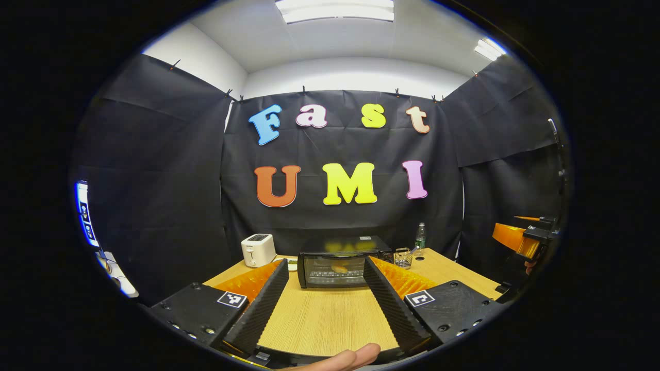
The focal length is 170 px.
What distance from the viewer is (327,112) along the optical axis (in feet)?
3.646

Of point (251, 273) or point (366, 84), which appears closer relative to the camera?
point (251, 273)

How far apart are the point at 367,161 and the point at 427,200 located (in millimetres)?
529

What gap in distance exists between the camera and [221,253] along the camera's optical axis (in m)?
0.891

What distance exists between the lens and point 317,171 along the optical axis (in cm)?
105.8

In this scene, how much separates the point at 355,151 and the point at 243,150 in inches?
31.28

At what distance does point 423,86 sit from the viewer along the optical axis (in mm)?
1135

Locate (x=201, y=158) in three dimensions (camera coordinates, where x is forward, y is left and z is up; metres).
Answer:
(0.820, 0.820, 0.228)

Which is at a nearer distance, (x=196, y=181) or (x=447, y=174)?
(x=196, y=181)

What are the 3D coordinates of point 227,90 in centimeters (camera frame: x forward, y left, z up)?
(102.4, 91.7, 102.6)

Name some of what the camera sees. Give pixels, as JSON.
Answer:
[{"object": "black glass-fronted electric oven", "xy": [337, 267]}]

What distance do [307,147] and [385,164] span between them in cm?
54.7

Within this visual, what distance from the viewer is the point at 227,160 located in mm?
1008

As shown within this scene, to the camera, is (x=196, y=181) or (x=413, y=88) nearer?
(x=196, y=181)

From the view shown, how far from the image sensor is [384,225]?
3.232 ft

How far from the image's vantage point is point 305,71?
124.4 centimetres

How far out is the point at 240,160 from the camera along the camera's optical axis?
1025 mm

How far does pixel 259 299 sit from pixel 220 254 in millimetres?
1159
